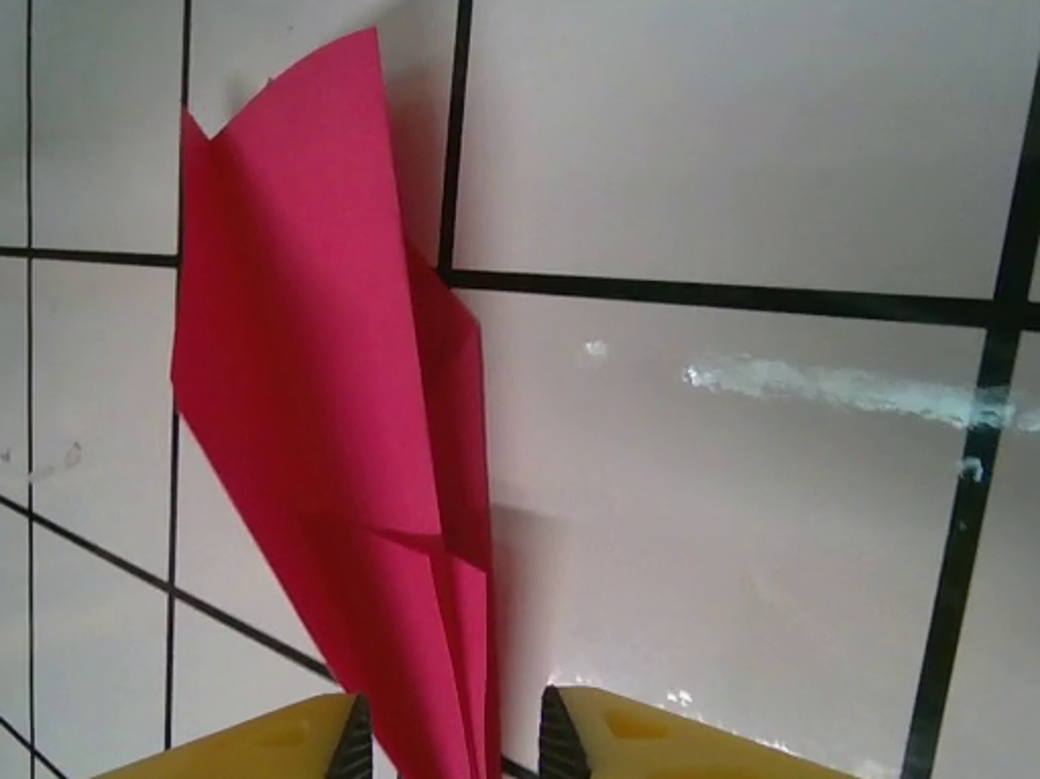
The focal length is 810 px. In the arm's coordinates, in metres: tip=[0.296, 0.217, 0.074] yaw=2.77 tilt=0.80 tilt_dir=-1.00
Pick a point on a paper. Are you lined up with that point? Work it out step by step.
Paper: at (324, 350)
Going straight down, the gripper lands at: (687, 618)
Offset right in the picture ≈ -0.073 m
Offset up in the picture ≈ 0.051 m
Picture right, in the arm's axes = (cos(yaw), sin(yaw)) = (cos(2.77), sin(2.77)) = (-0.932, 0.363)
Picture up, in the arm's axes = (-sin(yaw), cos(yaw)) = (-0.363, -0.932)
Move = offset right × picture right + offset up × picture up = -0.073 × (-0.932, 0.363) + 0.051 × (-0.363, -0.932) = (0.050, -0.074) m
Goal = tip + move = (0.296, 0.217) + (0.050, -0.074) = (0.346, 0.143) m
Distance to move = √(0.050² + (-0.074)²) = 0.089 m
Lined up (within 0.02 m)? 0.089 ≥ 0.02, so no
